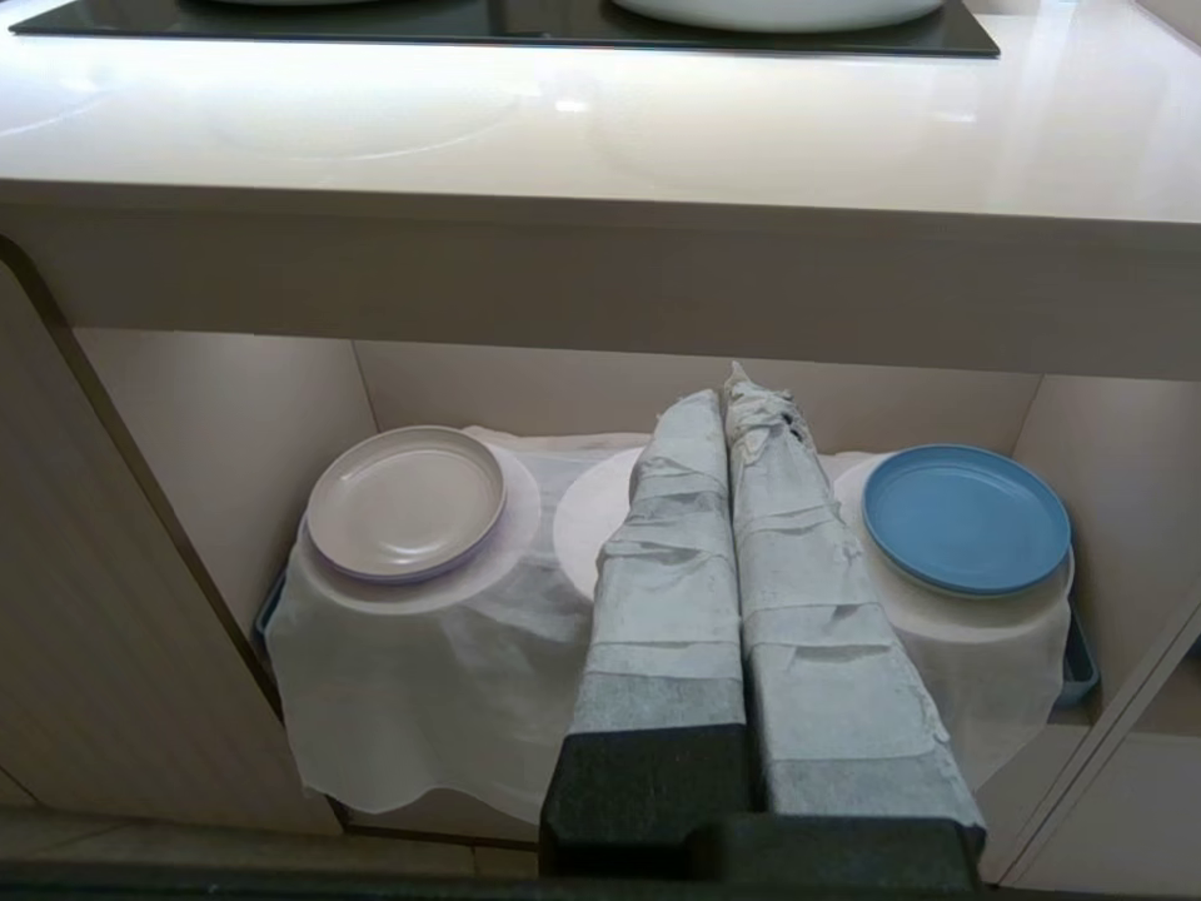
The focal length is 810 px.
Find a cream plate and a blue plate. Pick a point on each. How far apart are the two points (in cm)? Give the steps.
Cream plate: at (404, 501), depth ≈ 81.4 cm
Blue plate: at (962, 514), depth ≈ 80.1 cm
Gap across the image ≈ 55.7 cm
Depth gap = 81.4 - 80.1 = 1.3 cm
Total distance = √(gap across the image² + depth gap²) = √(55.7² + 1.3²) = 55.7 cm
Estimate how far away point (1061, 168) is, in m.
0.443
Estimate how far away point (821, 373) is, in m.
0.893
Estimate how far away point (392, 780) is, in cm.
76.1
